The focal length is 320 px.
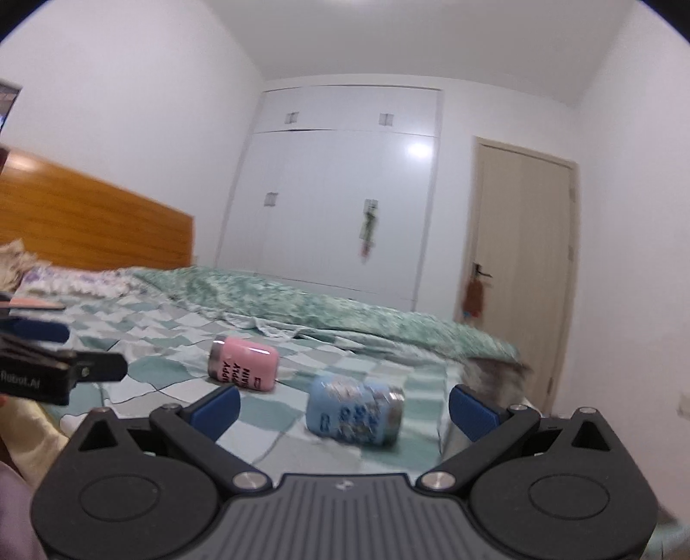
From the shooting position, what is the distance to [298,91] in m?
2.52

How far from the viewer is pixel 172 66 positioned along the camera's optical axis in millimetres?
1488

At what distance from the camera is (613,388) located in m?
1.29

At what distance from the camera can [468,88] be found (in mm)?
2154

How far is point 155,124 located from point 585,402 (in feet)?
10.96

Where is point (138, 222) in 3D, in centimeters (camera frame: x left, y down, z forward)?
(129.6, -56.1, 165.5)

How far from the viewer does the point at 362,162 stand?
2366 mm

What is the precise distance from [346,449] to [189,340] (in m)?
0.56

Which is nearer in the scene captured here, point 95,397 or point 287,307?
point 95,397

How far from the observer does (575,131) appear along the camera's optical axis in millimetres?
1919

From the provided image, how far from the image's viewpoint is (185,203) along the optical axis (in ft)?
6.94

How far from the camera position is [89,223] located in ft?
4.18

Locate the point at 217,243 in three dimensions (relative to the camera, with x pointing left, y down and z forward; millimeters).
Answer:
(1124, -600, 2628)

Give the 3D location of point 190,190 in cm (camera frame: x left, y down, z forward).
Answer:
(118.6, -92.8, 213.7)

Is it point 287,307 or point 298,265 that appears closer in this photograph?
point 287,307

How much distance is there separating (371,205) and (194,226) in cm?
137.0

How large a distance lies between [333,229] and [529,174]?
1.64 m

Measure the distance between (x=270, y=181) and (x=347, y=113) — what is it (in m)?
0.90

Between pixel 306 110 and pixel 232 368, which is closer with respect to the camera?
pixel 232 368

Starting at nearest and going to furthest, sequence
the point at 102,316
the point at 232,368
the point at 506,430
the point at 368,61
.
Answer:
the point at 506,430
the point at 232,368
the point at 102,316
the point at 368,61

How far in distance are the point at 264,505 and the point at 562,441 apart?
7.1 cm

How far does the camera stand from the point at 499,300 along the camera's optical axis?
2.12m

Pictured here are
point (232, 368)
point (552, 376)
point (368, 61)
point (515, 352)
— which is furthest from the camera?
point (368, 61)
